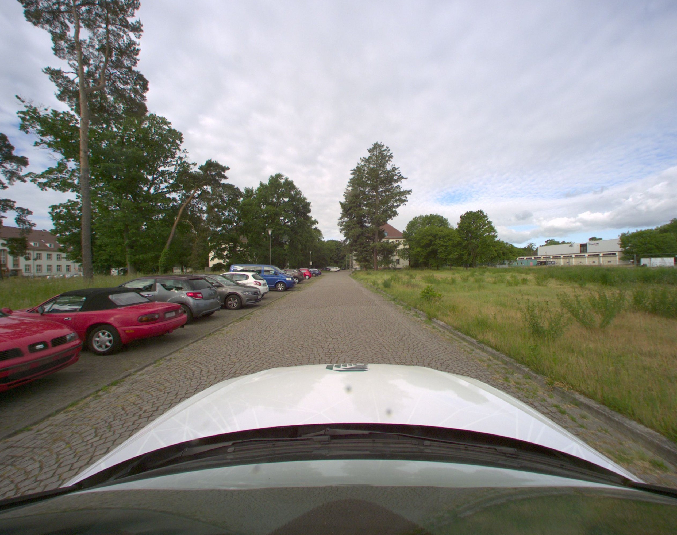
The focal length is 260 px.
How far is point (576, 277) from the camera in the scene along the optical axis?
1631 centimetres

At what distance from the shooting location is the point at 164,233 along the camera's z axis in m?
40.6

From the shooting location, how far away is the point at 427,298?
9.93 m

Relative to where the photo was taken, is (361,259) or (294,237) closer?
(361,259)

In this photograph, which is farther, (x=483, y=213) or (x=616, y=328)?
(x=483, y=213)

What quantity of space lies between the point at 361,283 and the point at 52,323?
23.2 meters

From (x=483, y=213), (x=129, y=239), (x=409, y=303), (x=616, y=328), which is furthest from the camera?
(x=483, y=213)

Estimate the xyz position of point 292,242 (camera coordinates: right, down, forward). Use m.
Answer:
(-13.49, -7.45, 77.64)

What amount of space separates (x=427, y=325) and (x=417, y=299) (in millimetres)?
3009

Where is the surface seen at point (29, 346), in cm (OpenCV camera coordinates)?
(-393, 99, 340)

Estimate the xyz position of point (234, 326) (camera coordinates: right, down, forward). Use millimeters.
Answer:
(-3020, 1699, 7631)

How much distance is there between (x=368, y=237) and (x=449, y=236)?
60.3 feet

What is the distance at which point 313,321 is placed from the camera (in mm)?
7439

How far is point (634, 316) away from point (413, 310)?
538cm

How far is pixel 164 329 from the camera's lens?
555 cm

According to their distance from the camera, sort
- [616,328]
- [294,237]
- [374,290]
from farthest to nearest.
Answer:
[294,237]
[374,290]
[616,328]

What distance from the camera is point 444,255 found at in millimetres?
56843

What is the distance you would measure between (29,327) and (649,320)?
1152 cm

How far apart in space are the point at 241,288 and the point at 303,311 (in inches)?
124

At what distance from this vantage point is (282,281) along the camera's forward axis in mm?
18729

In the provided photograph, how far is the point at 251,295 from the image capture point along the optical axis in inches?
433

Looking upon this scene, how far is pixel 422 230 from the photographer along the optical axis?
64953mm

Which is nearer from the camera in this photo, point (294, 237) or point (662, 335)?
point (662, 335)
